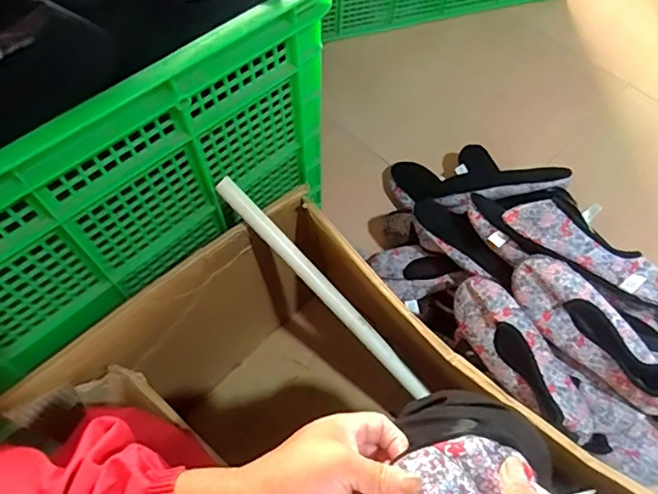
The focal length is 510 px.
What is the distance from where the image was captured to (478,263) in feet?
2.569

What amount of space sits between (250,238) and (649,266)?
0.558m

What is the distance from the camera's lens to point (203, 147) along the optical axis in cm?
60.4

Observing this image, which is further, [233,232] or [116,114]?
[233,232]

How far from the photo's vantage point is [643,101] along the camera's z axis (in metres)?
1.173

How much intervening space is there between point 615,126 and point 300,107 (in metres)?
0.819

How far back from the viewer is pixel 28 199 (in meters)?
0.483

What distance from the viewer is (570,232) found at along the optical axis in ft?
2.289

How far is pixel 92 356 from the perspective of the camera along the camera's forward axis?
621 mm

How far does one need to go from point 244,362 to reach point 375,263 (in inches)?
10.86

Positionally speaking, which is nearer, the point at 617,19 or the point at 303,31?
the point at 303,31

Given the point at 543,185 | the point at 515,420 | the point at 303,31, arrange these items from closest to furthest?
the point at 515,420 → the point at 303,31 → the point at 543,185

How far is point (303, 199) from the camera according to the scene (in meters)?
0.703

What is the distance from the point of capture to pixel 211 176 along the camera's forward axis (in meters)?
0.640

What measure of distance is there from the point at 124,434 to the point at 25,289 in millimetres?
273

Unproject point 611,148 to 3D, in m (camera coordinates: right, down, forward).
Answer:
(0.614, -0.213, 1.088)

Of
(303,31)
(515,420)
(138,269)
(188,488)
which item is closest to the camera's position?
(188,488)

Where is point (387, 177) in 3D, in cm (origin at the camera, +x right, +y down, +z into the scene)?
(12.1, -14.4, 106.5)

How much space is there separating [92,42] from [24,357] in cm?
36.9

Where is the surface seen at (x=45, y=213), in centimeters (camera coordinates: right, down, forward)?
(-27.1, -3.2, 50.5)

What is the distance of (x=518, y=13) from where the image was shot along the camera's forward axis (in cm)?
132.4

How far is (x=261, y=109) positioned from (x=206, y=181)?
0.364ft

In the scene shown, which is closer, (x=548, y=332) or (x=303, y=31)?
(x=303, y=31)
